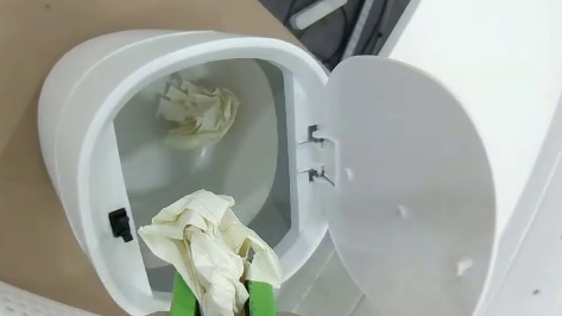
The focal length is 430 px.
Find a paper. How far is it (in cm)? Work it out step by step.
Pixel: (202, 112)
Opposite edges: (158, 109), (230, 125)
Apparent size = √((230 − 158)² + (125 − 109)²) = 74 px
Physical size ≈ 5.0 cm
Depth = focal length × physical size / apparent size = 430 × 5.0 / 74 = 29.1 cm
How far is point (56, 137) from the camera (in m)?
0.19
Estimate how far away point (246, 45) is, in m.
0.17
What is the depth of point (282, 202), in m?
0.25
